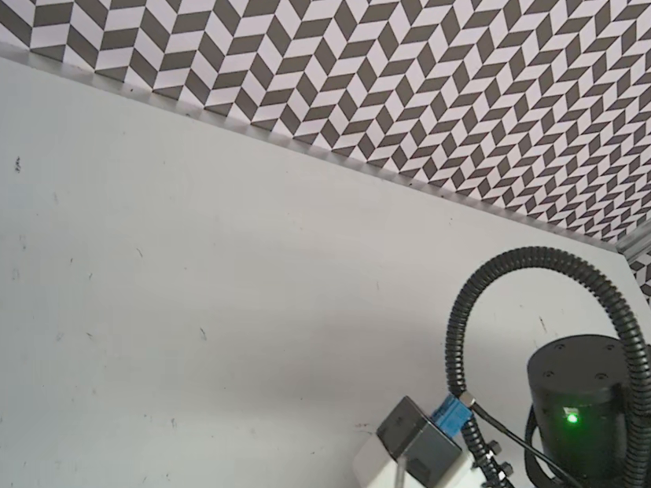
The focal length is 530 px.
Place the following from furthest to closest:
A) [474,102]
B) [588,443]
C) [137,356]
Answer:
1. [474,102]
2. [137,356]
3. [588,443]

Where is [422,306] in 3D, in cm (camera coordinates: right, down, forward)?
(10.5, 6.4, 54.0)

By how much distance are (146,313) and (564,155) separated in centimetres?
57.6

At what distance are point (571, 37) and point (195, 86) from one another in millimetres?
399

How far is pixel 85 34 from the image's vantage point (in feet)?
1.61

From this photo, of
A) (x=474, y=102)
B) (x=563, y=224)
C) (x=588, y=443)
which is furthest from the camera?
(x=563, y=224)

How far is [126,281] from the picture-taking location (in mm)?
396

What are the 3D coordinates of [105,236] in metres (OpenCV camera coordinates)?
(-0.160, -0.002, 0.408)

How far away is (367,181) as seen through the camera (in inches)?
24.07

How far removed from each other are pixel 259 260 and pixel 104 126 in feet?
0.55

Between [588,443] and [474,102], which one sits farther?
[474,102]

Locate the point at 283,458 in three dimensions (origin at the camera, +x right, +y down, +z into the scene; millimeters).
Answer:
(-28, 147, 377)

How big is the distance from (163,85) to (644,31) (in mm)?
512

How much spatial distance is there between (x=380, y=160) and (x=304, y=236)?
19.6 centimetres

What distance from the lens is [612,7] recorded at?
0.54m

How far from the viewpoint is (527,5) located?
0.53 m

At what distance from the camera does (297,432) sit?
392 mm

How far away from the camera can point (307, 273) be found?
0.49m

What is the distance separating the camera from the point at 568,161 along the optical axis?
0.71m

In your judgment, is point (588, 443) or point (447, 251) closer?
point (588, 443)

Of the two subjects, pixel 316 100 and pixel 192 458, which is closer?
pixel 192 458

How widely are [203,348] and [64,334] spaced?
0.09m

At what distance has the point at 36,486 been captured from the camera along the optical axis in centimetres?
29.9
